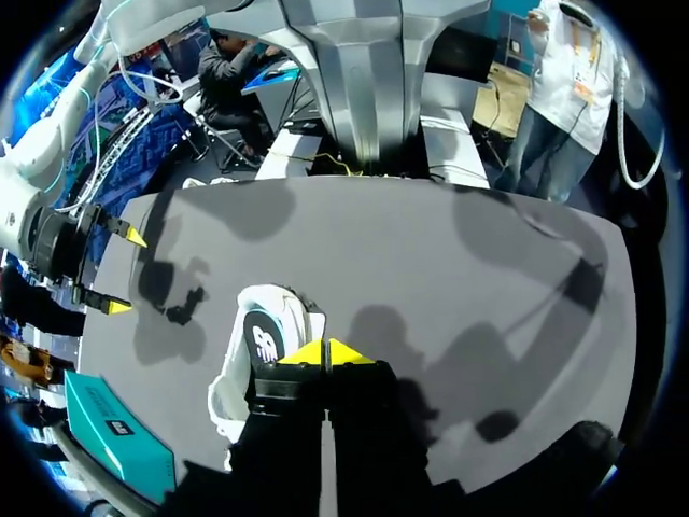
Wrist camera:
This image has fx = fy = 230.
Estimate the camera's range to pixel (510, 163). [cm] 75.5 centimetres.
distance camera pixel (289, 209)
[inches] 15.7 inches from the camera.
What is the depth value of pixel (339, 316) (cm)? The camera is 30.4 centimetres from pixel (339, 316).
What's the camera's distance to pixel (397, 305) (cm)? About 29.7 centimetres.
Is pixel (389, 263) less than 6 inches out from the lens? No.
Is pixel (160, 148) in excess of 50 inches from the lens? Yes.
